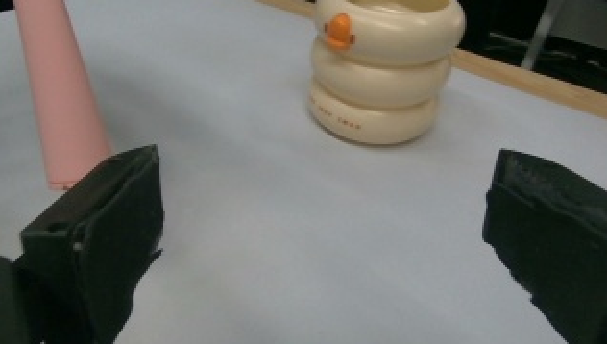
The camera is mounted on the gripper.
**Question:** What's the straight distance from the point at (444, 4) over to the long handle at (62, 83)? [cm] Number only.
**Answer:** 24.4

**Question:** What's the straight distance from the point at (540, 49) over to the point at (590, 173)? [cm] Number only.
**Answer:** 148.5

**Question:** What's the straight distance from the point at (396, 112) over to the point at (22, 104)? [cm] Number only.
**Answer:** 29.8

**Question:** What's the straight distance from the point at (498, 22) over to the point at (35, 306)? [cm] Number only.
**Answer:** 187.0

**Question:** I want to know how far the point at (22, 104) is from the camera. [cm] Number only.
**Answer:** 32.6

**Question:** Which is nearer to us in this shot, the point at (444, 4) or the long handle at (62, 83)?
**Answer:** long handle at (62, 83)

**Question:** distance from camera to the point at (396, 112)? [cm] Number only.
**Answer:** 29.6

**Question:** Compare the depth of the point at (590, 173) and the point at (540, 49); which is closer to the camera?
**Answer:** point at (590, 173)

